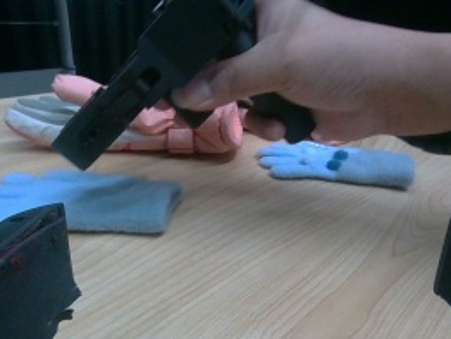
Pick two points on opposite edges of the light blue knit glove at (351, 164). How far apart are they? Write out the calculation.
Actual size ≈ 13.3 cm
Edges: (258, 157), (414, 169)
Size in pixels = √((414 - 258)² + (169 - 157)²) = 156 px
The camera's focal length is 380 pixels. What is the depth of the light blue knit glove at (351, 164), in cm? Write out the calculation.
Depth = focal length · actual size / size in pixels = 380 · 13.3 / 156 = 32.4 cm
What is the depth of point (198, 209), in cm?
26.2
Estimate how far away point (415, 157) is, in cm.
38.5
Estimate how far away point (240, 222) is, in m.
0.25
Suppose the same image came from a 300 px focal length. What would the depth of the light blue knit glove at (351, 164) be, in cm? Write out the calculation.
Depth = focal length · actual size / size in pixels = 300 · 13.3 / 156 = 25.6 cm
